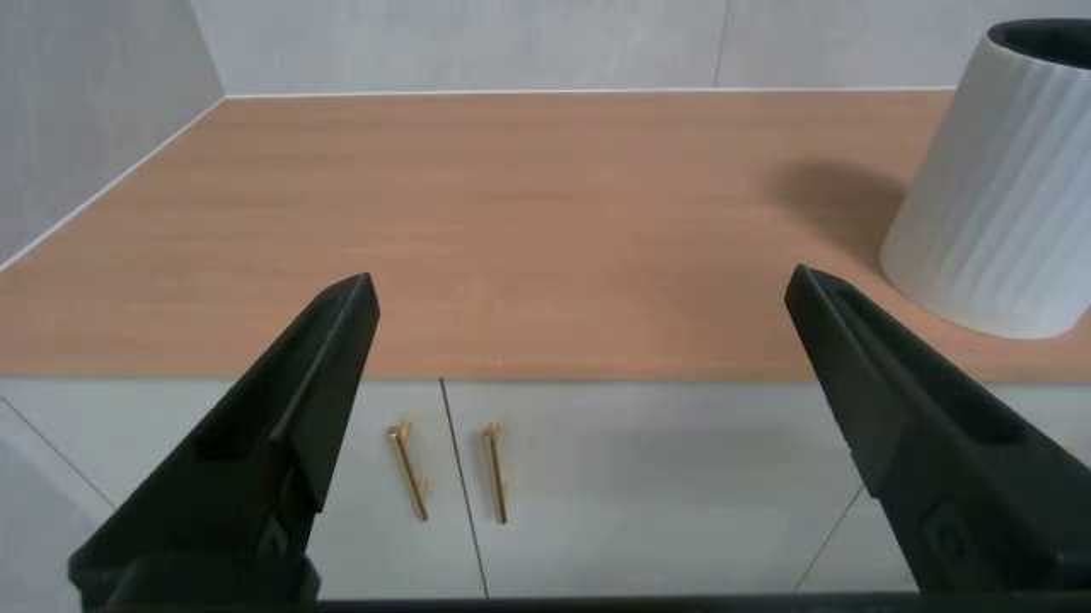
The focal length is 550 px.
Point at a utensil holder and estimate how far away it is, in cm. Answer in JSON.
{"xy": [1006, 179], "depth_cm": 38.4}
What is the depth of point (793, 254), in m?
0.533
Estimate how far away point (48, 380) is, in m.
0.432
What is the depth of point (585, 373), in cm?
42.2
